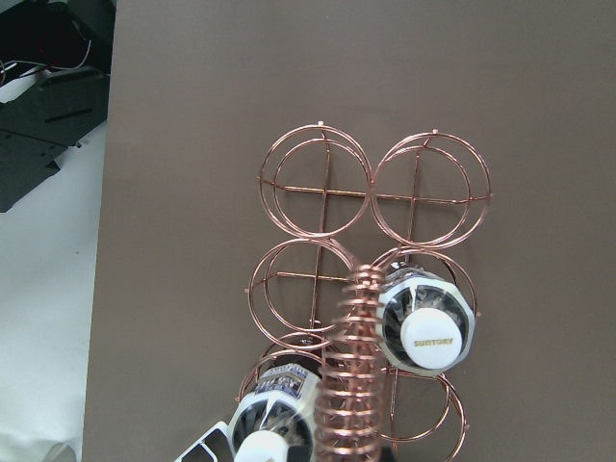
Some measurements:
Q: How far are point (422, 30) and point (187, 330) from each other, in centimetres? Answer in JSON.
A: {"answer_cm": 39.1}
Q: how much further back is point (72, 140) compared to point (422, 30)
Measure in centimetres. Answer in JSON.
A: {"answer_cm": 10.2}
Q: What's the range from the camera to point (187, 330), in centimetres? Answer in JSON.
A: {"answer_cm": 47.7}
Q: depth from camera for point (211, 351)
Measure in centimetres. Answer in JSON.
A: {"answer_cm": 47.5}
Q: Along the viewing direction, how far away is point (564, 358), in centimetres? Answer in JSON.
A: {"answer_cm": 43.6}
